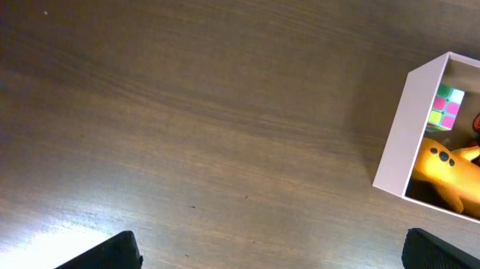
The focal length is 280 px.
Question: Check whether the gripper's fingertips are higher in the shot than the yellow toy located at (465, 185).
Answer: No.

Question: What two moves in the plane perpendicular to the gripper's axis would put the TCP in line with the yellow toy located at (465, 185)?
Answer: 25.2 centimeters to the right; 13.5 centimeters down.

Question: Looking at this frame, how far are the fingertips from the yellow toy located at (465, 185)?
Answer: Approx. 37.0 centimeters.

